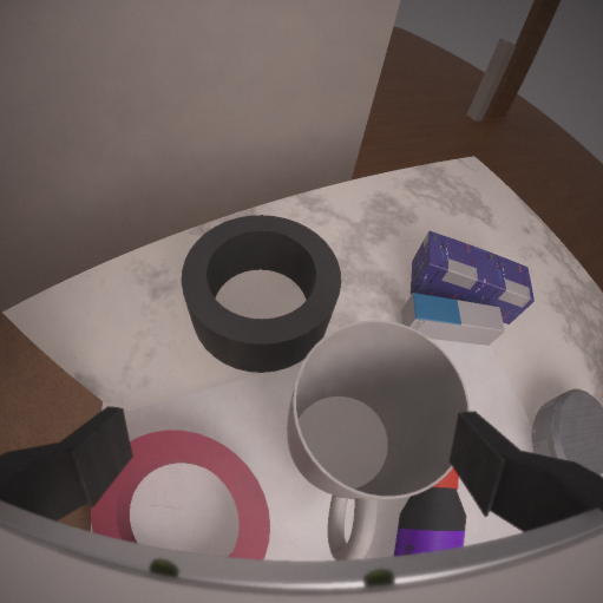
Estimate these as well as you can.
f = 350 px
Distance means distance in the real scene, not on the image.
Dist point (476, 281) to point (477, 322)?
4 centimeters
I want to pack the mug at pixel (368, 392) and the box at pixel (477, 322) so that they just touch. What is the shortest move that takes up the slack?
7 centimeters
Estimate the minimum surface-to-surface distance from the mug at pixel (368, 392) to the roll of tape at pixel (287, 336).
3 centimeters
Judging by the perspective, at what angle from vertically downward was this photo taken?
33°
